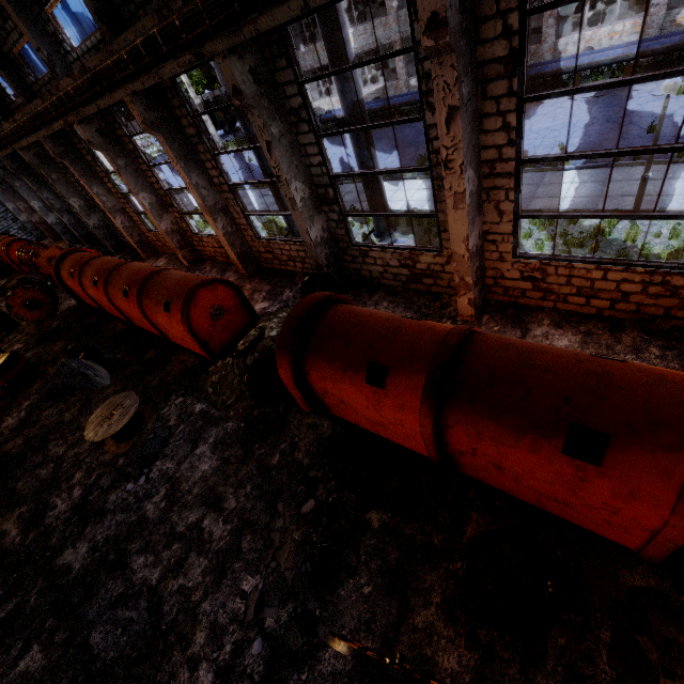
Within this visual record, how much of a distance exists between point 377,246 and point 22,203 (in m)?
33.1

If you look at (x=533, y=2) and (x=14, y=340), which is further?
(x=533, y=2)

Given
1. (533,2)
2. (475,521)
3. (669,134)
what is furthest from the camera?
(533,2)

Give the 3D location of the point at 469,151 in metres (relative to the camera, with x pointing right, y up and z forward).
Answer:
(2.25, 3.36, 6.03)

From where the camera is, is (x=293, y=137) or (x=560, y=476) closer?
(x=560, y=476)

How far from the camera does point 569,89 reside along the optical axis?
5145mm

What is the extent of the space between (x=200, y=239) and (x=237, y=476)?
1168 centimetres

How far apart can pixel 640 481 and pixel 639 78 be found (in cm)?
528

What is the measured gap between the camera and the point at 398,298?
10.0 meters

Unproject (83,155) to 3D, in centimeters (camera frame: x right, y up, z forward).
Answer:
(-1203, 869, 1594)

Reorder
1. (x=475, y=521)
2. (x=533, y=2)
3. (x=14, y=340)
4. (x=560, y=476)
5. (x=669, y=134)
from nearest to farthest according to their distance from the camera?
1. (x=560, y=476)
2. (x=475, y=521)
3. (x=669, y=134)
4. (x=14, y=340)
5. (x=533, y=2)

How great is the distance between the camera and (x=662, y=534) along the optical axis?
3.96 meters

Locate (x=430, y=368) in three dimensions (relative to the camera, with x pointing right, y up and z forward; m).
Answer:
(1.37, -0.41, 5.32)

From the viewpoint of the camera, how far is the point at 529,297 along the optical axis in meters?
8.08

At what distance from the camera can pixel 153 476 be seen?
8359 millimetres

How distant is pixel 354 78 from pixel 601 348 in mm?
8009

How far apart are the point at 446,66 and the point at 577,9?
31.1 metres

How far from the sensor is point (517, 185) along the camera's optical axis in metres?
6.50

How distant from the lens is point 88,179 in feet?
53.3

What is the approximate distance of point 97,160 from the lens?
15.7m

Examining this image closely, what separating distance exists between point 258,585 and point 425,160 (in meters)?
18.6

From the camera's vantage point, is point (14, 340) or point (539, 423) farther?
point (14, 340)

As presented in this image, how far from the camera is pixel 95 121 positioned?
40.8ft
